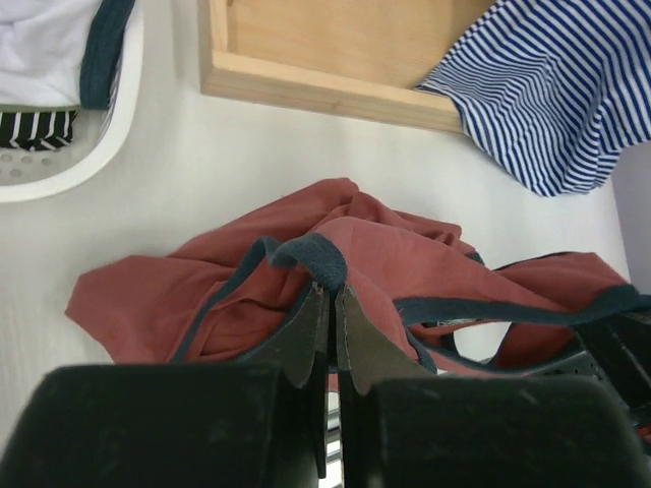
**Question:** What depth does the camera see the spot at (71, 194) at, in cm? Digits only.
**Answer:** 30.7

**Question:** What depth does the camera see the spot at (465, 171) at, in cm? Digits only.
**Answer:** 51.4

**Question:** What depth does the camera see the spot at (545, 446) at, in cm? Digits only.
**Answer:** 3.0

